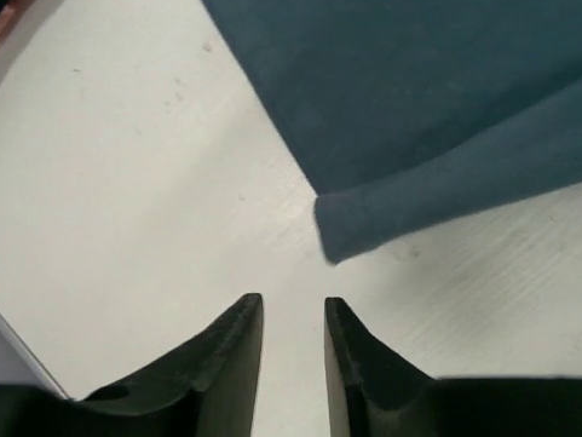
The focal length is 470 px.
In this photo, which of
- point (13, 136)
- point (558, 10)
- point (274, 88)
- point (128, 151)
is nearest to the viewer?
point (558, 10)

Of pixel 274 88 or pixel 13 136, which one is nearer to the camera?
pixel 274 88

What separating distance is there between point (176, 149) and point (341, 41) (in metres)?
0.132

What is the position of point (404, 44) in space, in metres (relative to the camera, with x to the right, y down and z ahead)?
(0.068, -0.104, 0.286)

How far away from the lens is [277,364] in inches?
12.94

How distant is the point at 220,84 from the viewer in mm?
322

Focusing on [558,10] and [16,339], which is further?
[16,339]

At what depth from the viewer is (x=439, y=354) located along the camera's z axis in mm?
297

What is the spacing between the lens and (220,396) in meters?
0.082

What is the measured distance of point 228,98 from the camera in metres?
0.321

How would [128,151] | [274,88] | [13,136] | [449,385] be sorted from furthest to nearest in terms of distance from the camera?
[13,136] > [128,151] > [274,88] > [449,385]

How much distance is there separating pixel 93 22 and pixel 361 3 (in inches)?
7.38

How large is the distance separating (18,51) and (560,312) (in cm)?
41.5

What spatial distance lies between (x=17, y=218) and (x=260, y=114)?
216 mm

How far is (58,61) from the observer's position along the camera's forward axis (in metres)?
0.354

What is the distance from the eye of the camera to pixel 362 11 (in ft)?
0.955

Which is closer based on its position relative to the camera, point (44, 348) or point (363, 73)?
point (363, 73)

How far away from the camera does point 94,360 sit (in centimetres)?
37.1

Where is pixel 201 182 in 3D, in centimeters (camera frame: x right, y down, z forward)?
(-6.1, -2.5, 33.2)

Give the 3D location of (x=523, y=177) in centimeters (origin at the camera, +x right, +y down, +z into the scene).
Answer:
(13.5, -2.4, 27.1)

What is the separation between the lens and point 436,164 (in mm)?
287

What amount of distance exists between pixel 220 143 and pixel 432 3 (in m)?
0.157
